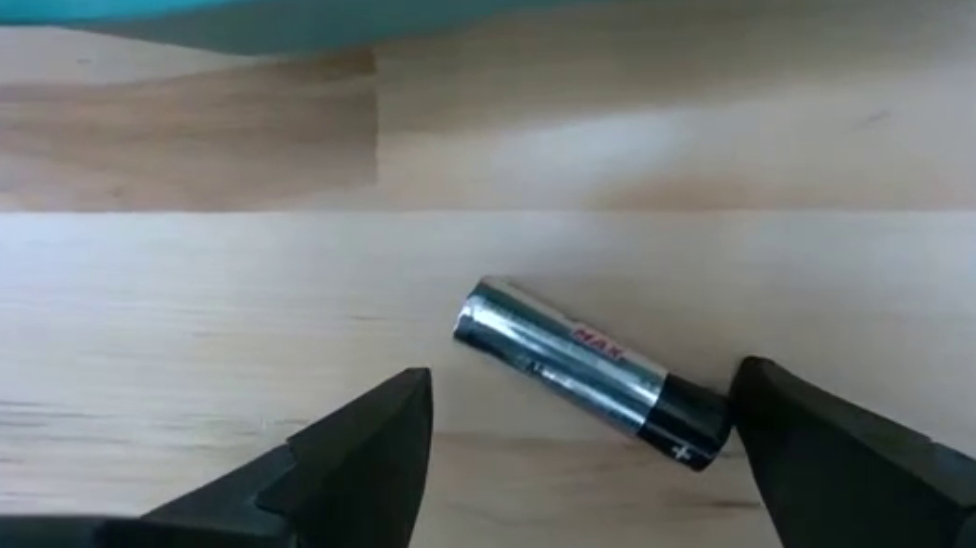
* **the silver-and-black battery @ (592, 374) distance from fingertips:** 0.4 inches
